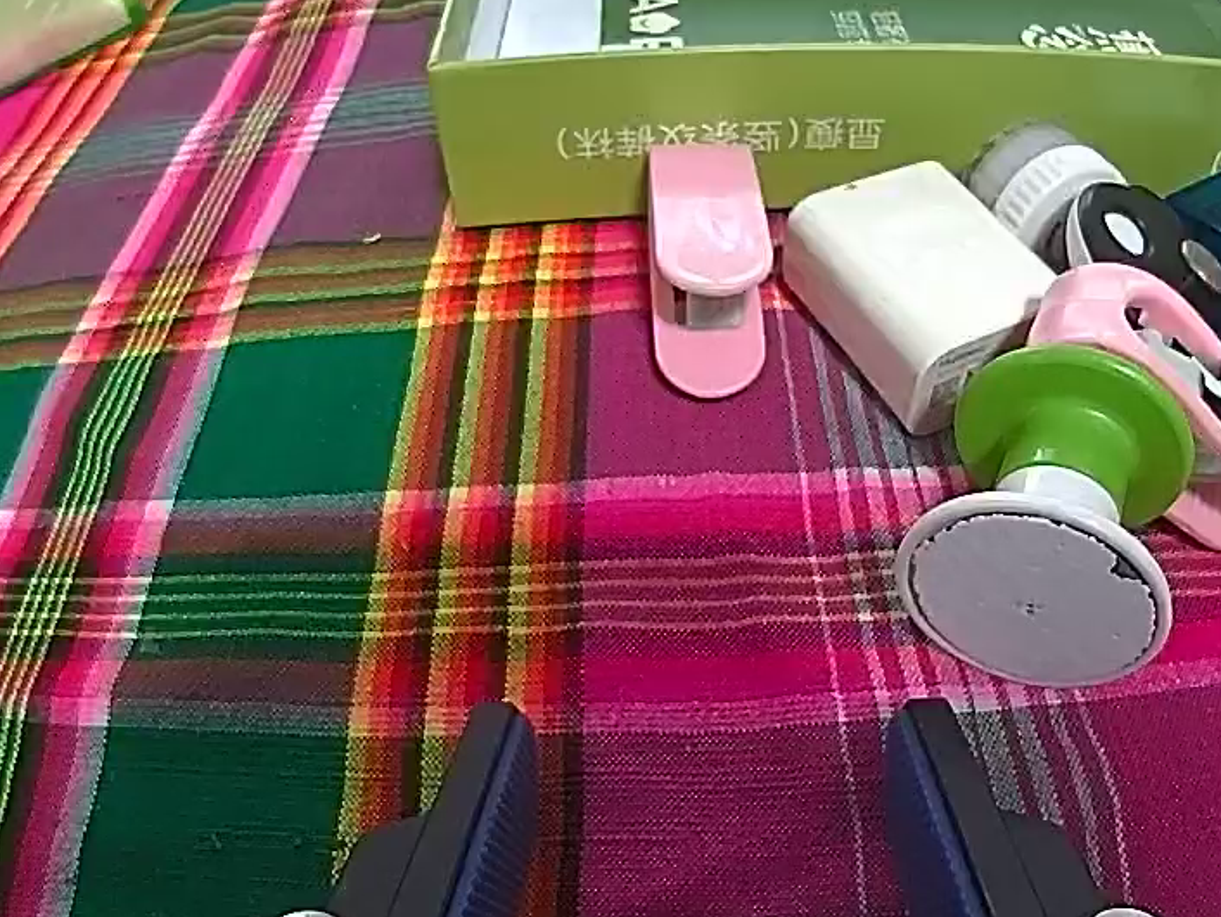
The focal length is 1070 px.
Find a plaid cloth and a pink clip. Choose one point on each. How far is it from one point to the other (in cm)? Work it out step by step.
Plaid cloth: pixel (76, 513), depth ≈ 15.4 cm
Pink clip: pixel (709, 239), depth ≈ 15.7 cm
Offset across the image ≈ 11.2 cm
Depth offset = 15.7 - 15.4 = 0.3 cm
Total distance = √(offset across the image² + depth offset²) = √(11.2² + 0.3²) = 11.2 cm
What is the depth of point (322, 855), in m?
0.117
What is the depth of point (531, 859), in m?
0.117
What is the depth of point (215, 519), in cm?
15.3
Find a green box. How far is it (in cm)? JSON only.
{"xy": [836, 6], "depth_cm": 25.7}
